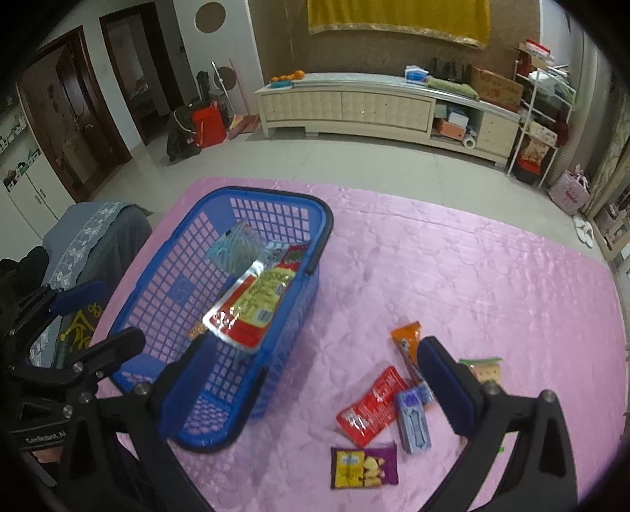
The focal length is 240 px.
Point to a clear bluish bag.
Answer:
[236,252]

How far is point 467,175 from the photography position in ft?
3.55

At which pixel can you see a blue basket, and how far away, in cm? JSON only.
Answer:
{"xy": [319, 244], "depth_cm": 19.8}

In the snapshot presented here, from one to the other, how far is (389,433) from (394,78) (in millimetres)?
1641

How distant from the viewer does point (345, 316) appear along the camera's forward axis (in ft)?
0.93

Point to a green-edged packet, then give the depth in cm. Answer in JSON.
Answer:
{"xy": [486, 368], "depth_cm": 21.4}

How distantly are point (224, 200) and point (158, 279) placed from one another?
4.72 inches

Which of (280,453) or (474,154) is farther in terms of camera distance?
(474,154)

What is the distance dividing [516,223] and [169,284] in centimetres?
134.6

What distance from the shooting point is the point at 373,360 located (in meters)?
0.25

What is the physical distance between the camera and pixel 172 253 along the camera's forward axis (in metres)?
0.23

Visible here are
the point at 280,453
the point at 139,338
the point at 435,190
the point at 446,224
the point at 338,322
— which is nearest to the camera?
the point at 139,338

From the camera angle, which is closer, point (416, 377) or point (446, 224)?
point (416, 377)

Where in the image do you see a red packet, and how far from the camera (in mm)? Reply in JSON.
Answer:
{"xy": [372, 407], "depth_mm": 213}

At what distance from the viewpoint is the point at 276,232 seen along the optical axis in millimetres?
280

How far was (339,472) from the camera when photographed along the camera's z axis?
0.18m

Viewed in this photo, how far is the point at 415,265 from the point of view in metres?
0.32

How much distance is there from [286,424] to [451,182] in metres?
1.26

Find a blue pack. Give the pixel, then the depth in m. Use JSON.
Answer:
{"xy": [411, 419], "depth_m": 0.192}

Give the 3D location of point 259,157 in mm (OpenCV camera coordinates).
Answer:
(-342, -663, 1312)

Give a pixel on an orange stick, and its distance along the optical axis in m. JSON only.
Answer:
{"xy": [407, 344], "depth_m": 0.240}

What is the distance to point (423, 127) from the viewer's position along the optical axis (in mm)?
1117

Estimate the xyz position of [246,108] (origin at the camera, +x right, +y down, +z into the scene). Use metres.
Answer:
(-0.558, -1.279, 1.565)
